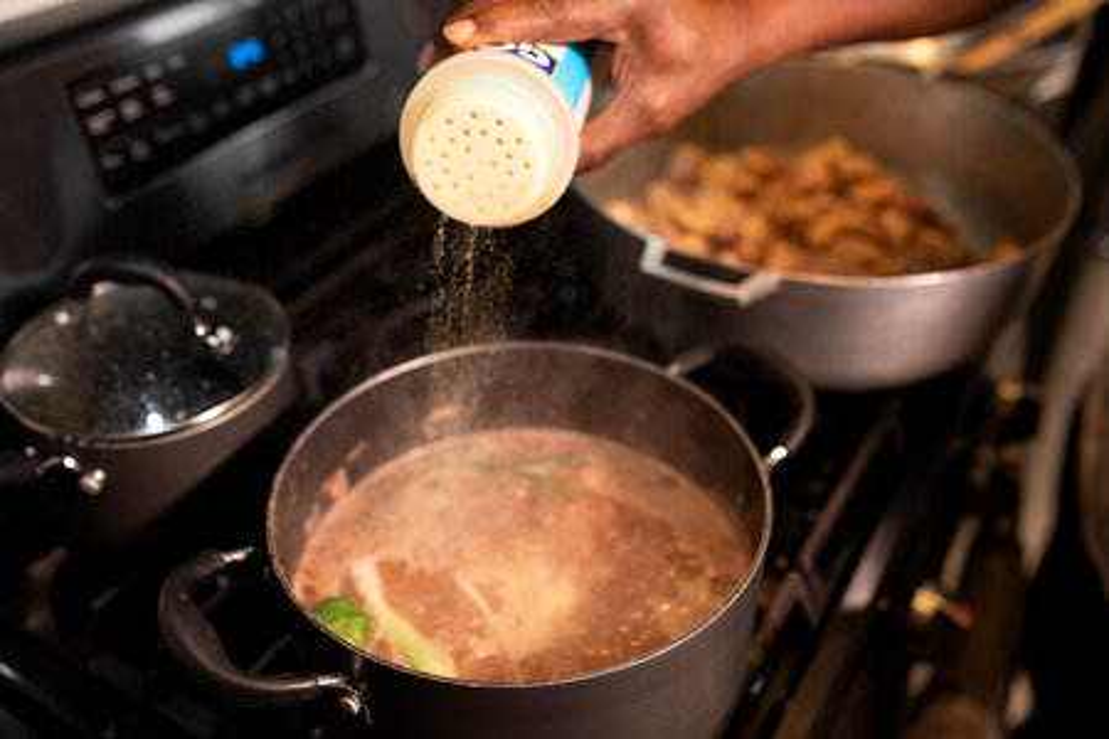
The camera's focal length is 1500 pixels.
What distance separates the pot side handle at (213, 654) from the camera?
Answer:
0.634 meters.
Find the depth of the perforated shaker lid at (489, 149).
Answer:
0.653 meters.
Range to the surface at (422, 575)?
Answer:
0.778 meters.
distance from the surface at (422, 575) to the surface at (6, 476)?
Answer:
0.212 meters.
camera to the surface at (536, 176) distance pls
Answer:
0.660 meters.
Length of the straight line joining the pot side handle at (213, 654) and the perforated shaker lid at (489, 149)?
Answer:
0.247 meters.
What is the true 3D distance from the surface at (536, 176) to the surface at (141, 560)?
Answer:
0.304 meters.
